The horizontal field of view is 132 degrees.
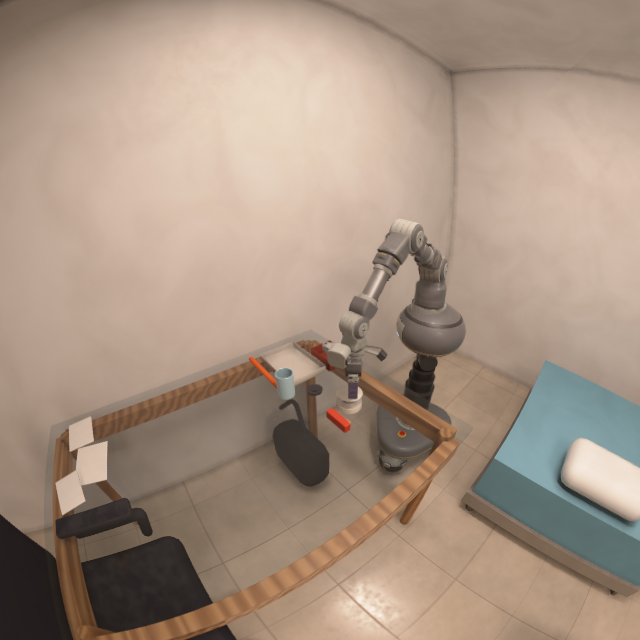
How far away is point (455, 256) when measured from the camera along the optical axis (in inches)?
90.40

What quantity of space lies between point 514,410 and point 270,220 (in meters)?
2.21

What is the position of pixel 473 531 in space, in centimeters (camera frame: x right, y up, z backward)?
(81.3, -112.1, -101.6)

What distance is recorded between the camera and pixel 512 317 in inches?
78.48

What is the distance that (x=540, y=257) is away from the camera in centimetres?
165.1

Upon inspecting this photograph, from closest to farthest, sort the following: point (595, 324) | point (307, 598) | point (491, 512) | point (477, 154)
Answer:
point (307, 598) < point (491, 512) < point (595, 324) < point (477, 154)

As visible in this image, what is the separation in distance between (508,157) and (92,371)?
294.6 cm

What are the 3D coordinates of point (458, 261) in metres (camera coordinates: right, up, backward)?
(1.261, 0.533, -2.287)

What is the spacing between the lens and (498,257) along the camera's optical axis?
195.7 centimetres

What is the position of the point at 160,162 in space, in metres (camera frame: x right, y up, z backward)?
(-0.608, 0.600, -0.822)

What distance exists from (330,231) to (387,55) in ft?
4.34

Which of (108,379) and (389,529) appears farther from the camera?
(389,529)

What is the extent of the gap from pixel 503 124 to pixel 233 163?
6.782ft

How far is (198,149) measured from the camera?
89.2cm

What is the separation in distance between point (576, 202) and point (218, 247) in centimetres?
234.2

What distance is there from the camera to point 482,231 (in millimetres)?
2002

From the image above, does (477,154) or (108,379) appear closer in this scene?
(108,379)

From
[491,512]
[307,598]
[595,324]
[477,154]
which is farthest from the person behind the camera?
[477,154]

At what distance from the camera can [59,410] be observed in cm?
81.5

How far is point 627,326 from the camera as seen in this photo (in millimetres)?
1138

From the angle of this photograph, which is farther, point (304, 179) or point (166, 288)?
point (304, 179)

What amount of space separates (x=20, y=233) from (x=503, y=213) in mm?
2901

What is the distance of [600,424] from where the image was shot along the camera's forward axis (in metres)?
0.94
